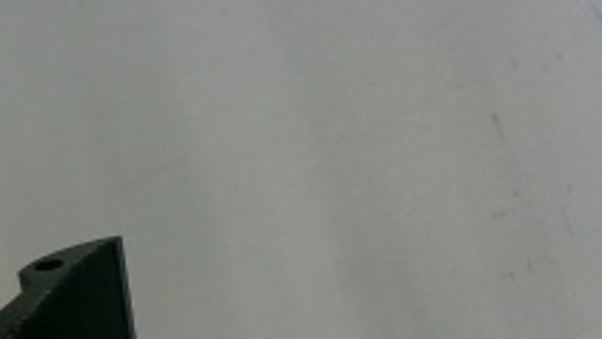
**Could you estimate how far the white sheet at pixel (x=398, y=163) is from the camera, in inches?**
Approx. 10.9 inches.

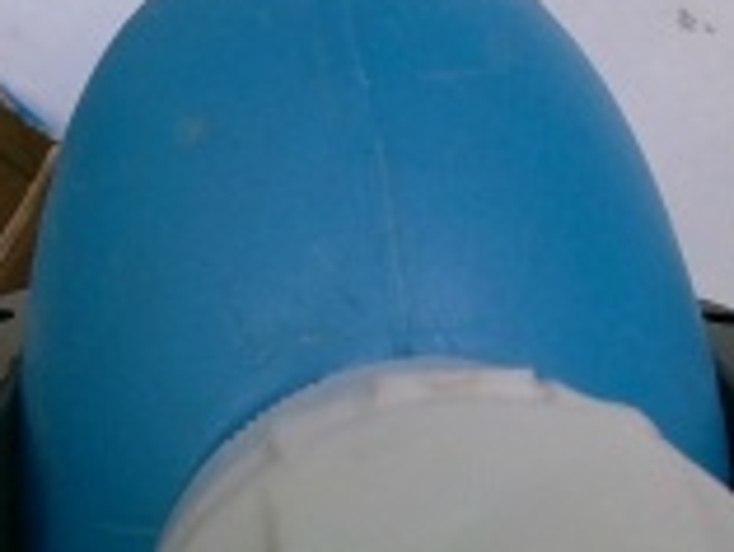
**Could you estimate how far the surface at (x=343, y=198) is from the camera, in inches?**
Approx. 3.3 inches.

